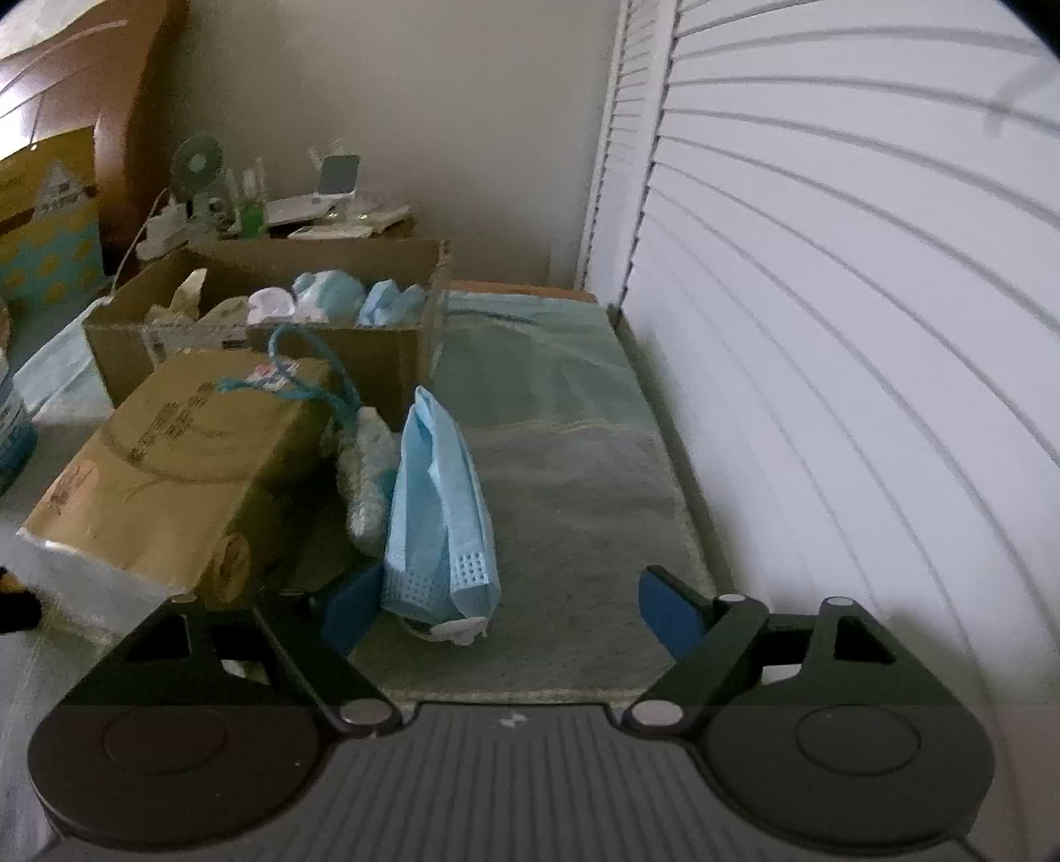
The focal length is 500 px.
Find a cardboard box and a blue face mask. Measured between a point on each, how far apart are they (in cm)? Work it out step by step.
Cardboard box: at (182, 492), depth ≈ 13.6 cm
Blue face mask: at (439, 561), depth ≈ 13.2 cm
Offset across the image ≈ 9.0 cm
Depth offset = 13.6 − 13.2 = 0.4 cm
Total distance = √(offset across the image² + depth offset²) = √(9.0² + 0.4²) = 9.0 cm
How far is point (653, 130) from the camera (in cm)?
34.2
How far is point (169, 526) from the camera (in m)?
0.125
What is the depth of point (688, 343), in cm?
29.2
